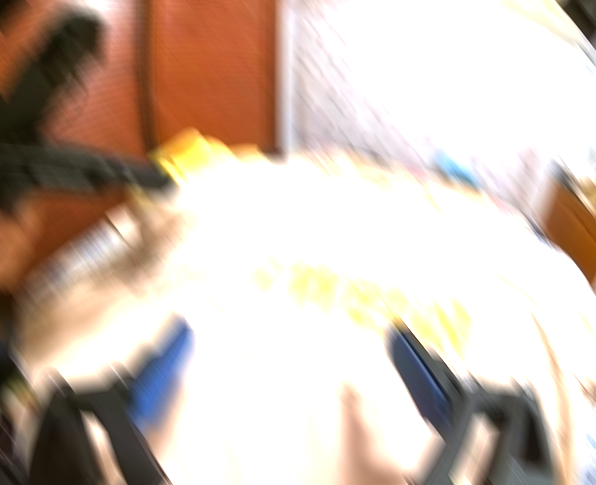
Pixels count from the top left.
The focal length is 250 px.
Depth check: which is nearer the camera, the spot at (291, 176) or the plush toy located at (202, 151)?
Should be the spot at (291, 176).

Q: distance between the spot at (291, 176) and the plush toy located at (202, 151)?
They're about 52.4 cm apart.

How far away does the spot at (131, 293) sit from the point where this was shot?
Close to 17.5 cm.

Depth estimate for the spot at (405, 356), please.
I'd estimate 9.1 cm.

